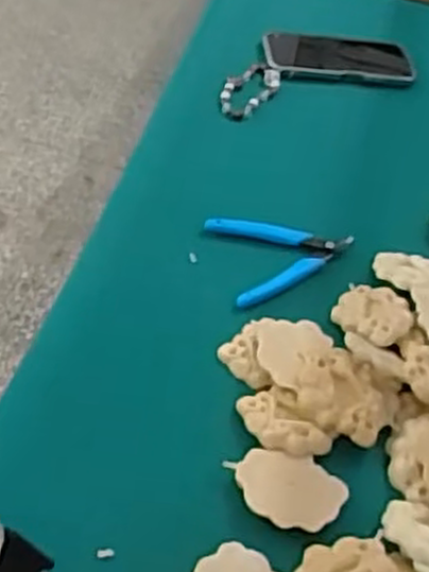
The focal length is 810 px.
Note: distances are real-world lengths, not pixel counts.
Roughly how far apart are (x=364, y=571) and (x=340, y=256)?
0.912ft

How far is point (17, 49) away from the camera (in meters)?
2.076

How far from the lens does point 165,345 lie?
0.604 meters

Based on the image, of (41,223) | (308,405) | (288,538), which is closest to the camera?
(288,538)

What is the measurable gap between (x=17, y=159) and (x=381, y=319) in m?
1.320

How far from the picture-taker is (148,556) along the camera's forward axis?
0.487m

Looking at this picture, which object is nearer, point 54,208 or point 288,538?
point 288,538

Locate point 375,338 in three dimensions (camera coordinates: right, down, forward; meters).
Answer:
(0.118, 0.036, 0.611)

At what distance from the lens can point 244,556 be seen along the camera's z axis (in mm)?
492

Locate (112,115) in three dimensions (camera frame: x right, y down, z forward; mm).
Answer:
(-248, -415, 1909)

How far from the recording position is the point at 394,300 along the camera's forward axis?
638mm

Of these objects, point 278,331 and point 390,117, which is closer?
point 278,331

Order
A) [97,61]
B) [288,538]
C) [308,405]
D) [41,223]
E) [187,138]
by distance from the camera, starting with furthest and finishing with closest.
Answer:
[97,61]
[41,223]
[187,138]
[308,405]
[288,538]

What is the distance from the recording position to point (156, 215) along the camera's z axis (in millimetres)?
687

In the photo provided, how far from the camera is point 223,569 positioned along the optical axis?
1.576ft

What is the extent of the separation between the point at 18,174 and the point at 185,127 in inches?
41.35

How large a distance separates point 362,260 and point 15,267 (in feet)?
3.335

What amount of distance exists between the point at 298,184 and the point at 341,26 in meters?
0.269

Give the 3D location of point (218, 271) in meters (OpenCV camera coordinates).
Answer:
(0.003, -0.013, 0.653)

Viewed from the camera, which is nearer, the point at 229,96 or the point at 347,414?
the point at 347,414

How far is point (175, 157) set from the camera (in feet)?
2.450

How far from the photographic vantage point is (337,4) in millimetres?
976

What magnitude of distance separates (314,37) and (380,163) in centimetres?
20.0
